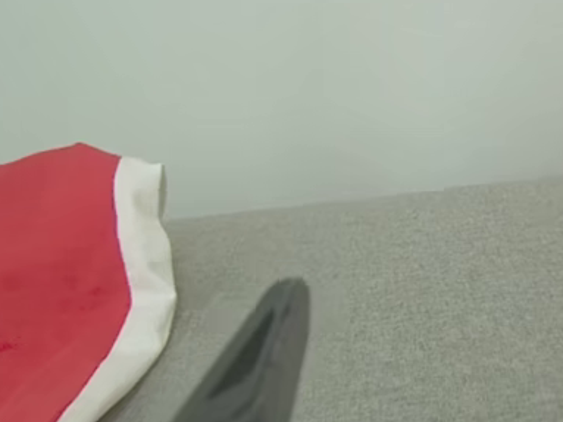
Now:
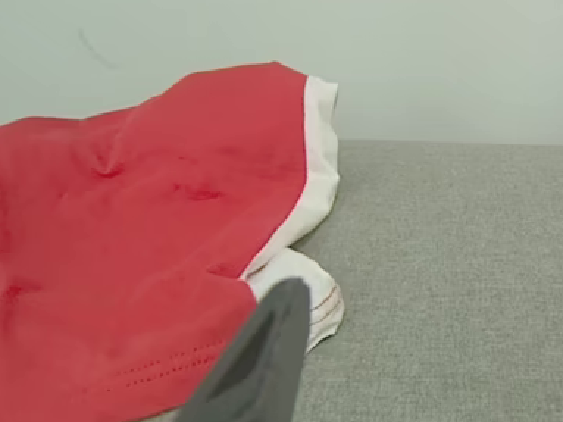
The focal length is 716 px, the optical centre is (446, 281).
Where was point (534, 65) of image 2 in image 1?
[436, 85]
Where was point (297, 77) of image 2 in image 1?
[106, 161]
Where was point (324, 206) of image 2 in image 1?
[152, 344]
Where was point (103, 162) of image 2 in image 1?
out of view
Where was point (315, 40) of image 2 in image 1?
[168, 92]
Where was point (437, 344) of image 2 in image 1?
out of view
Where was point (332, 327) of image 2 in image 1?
out of view
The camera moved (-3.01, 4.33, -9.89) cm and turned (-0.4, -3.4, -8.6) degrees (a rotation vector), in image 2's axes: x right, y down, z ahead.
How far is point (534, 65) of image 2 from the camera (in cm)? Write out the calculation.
In image 1: (436, 85)
Lens distortion: small
Corrected for the turn = (436, 85) rotated by (0.4, 3.4, 8.6) degrees = (508, 83)
Parallax in x = 508 - 534 = -26 px
Pixels from centre = 508 - 446 = 62 px
Depth = (focal length * move right - pixels from centre * move ahead) / parallax = (716 * (-3.01) - 62 * (-9.89)) / (-26) = (-2155.16 - (-613.18)) / (-26) = -1541.98 / (-26) = 59.3 cm
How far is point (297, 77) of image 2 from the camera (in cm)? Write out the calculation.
In image 1: (106, 161)
Lens distortion: small
Corrected for the turn = (106, 161) rotated by (0.4, 3.4, 8.6) degrees = (177, 114)
Parallax in x = 177 - 297 = -120 px
Pixels from centre = 177 - 446 = -269 px
Depth = (focal length * move right - pixels from centre * move ahead) / parallax = (716 * (-3.01) - (-269) * (-9.89)) / (-120) = (-2155.16 - 2660.41) / (-120) = -4815.57 / (-120) = 40.1 cm
